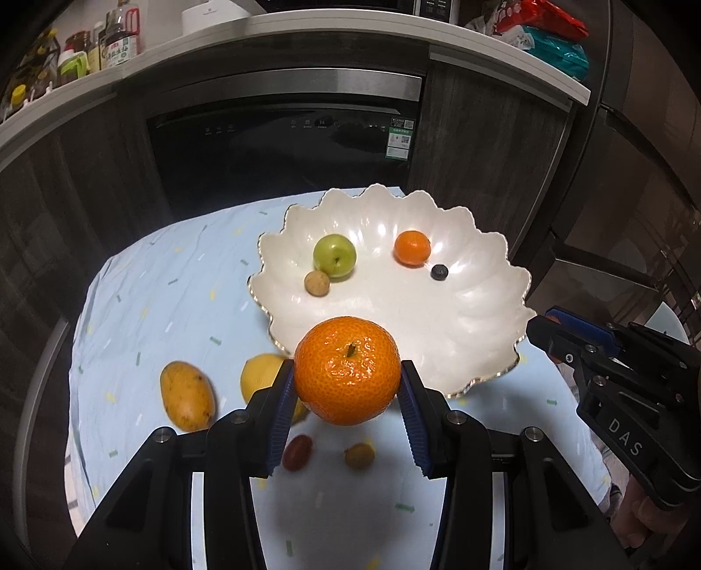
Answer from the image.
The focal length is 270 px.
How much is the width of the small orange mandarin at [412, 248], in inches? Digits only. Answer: 1.8
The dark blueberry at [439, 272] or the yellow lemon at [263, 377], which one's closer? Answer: yellow lemon
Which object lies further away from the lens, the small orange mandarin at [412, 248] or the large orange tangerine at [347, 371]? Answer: small orange mandarin
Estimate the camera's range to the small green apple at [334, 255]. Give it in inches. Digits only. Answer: 11.2
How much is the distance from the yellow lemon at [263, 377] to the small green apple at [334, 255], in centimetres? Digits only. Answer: 15.0
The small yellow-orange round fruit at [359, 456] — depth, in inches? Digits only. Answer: 7.1
